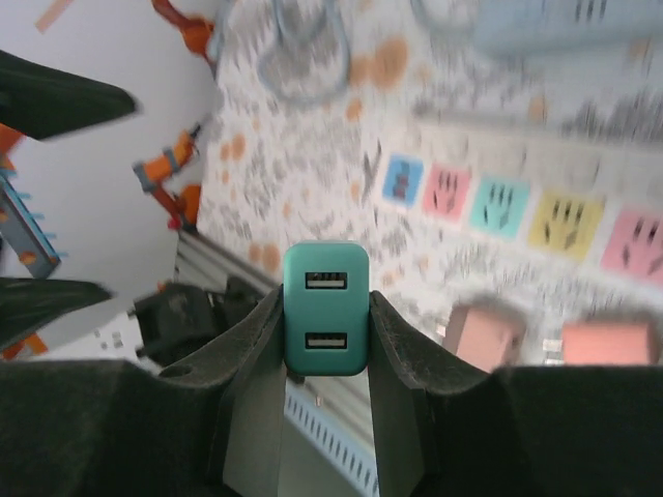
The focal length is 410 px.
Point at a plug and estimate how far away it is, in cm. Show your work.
Position in the image: (325, 273)
Edges: (284, 308), (368, 308)
Size in pixels = 368 - 284 = 84 px
Actual size ≈ 2.5 cm
Depth = focal length * actual size / size in pixels = 410 * 2.5 / 84 = 12.2 cm
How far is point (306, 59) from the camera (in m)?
0.470
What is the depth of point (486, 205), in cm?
27.2
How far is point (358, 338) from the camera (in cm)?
9.7
